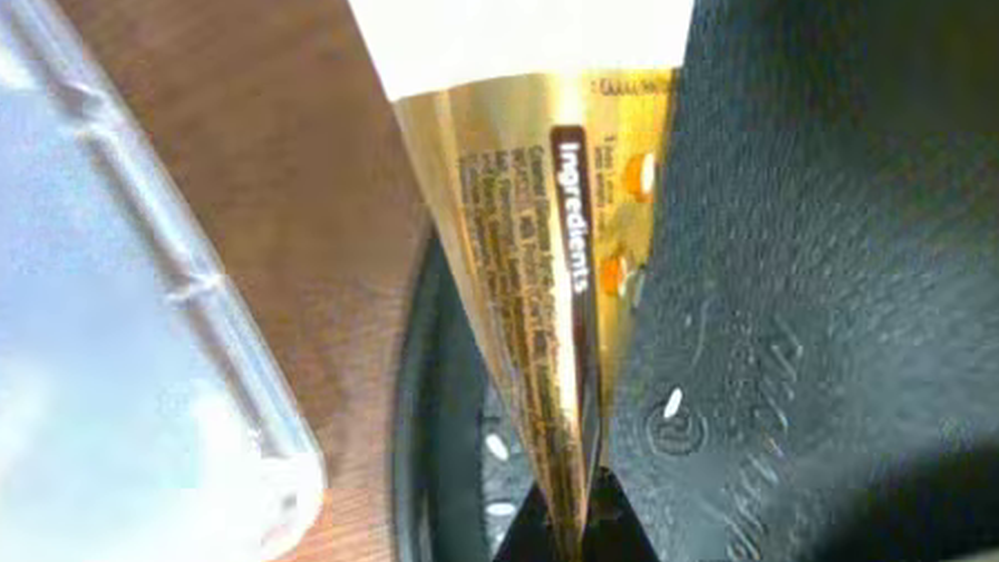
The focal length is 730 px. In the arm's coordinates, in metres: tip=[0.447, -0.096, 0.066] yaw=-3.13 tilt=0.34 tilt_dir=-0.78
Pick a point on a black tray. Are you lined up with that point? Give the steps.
Black tray: pixel (930, 415)
Spot straight below the gripper: (656, 335)
Offset right in the image ~ 0.059 m
Offset up in the image ~ -0.014 m
Image right, in the arm's axes = (cos(yaw), sin(yaw)) = (cos(-3.13), sin(-3.13)) = (-1.000, -0.012)
Image up, in the arm's axes = (-sin(yaw), cos(yaw)) = (0.012, -1.000)
Move = offset right * image right + offset up * image up = 0.059 * (-1.000, -0.012) + (-0.014) * (0.012, -1.000) = (-0.059, 0.013) m
Target = tip + move = (0.447, -0.096) + (-0.059, 0.013) = (0.388, -0.083) m
Distance to move = sqrt((-0.059)**2 + 0.013**2) = 0.060 m
Lined up (within 0.02 m)? 0.060 >= 0.02, so no
